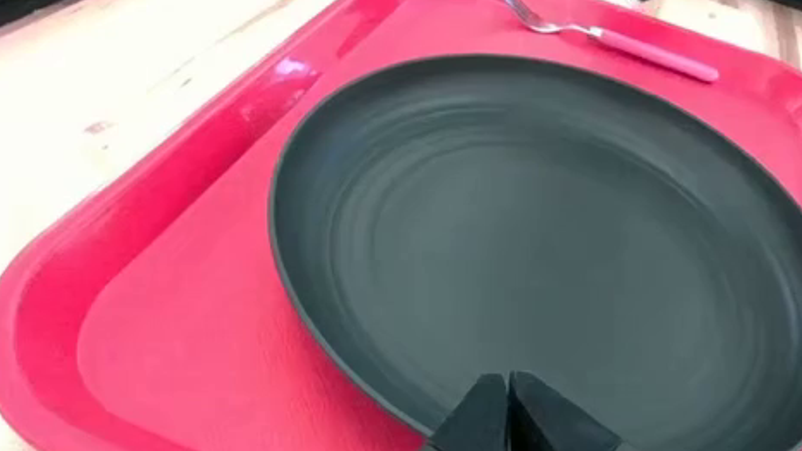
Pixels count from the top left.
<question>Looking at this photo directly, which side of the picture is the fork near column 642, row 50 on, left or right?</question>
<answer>right</answer>
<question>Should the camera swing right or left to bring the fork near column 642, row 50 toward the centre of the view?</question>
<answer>right</answer>
